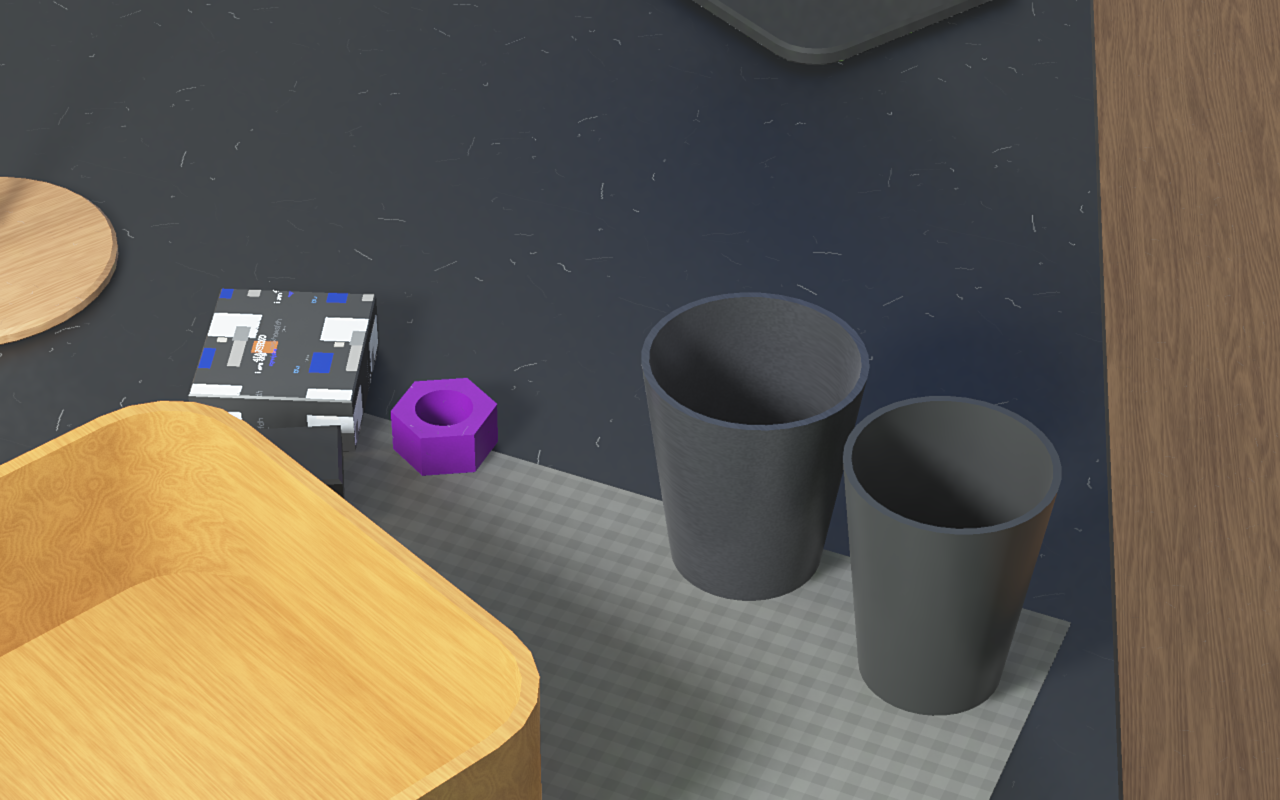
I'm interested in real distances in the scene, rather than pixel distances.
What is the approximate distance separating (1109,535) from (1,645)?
441 millimetres

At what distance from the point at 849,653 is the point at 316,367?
0.856ft

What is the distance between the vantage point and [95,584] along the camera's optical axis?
1.008m

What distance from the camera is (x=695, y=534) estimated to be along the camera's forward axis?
1.008m

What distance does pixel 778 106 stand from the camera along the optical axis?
4.323ft

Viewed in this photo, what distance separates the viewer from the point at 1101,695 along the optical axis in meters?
0.987

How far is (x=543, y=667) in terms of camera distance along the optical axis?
3.261ft

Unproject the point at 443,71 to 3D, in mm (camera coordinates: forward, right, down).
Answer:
(1341, -101, -169)

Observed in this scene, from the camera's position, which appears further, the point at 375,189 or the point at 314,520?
the point at 375,189

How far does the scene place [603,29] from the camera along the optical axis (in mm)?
1376

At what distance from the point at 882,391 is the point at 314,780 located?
1.070 feet

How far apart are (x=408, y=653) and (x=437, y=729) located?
3.1 centimetres

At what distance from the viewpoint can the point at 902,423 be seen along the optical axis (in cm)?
96.5

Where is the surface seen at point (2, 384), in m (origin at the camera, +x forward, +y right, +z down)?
(1.130, -0.277, -0.007)

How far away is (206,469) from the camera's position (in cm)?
99.4

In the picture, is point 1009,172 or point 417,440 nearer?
point 417,440

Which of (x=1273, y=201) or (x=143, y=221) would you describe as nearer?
(x=143, y=221)
